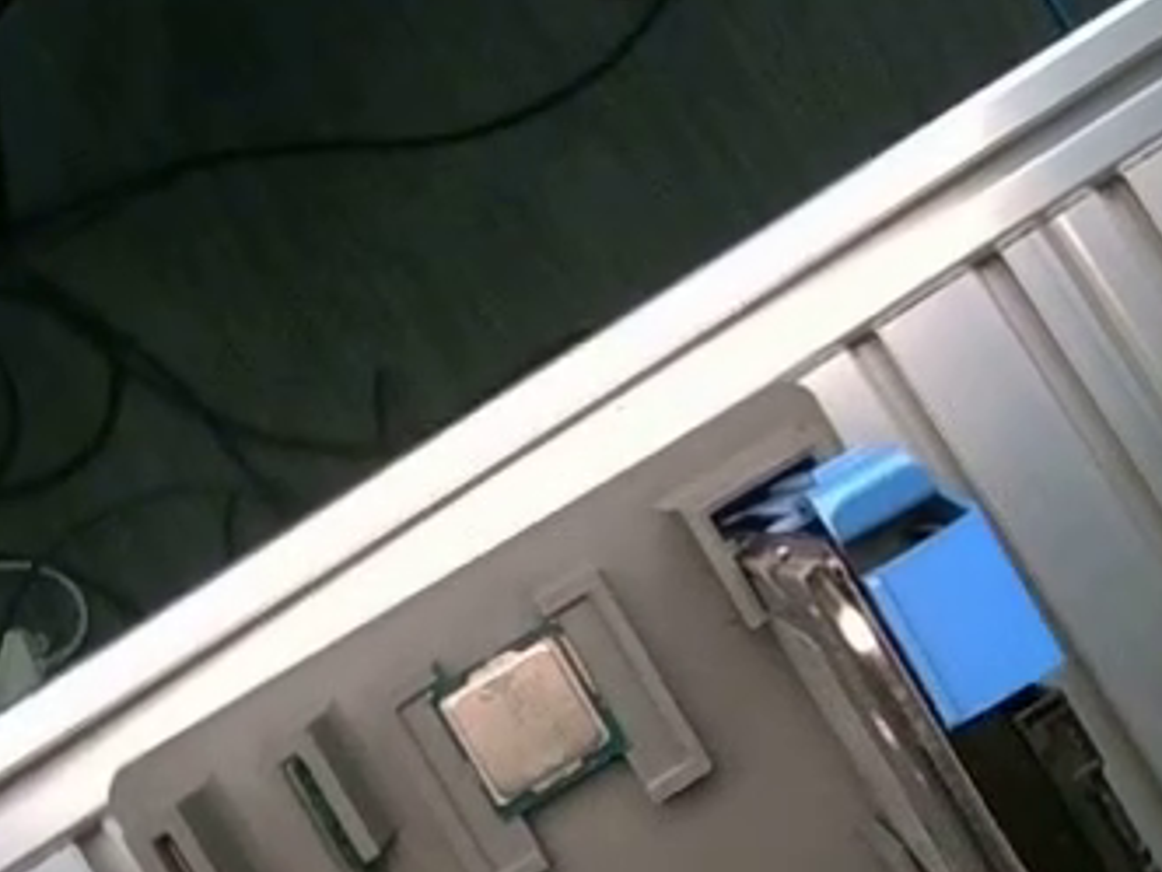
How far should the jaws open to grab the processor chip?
Somewhere near 3 centimeters.
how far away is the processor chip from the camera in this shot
34 centimeters.
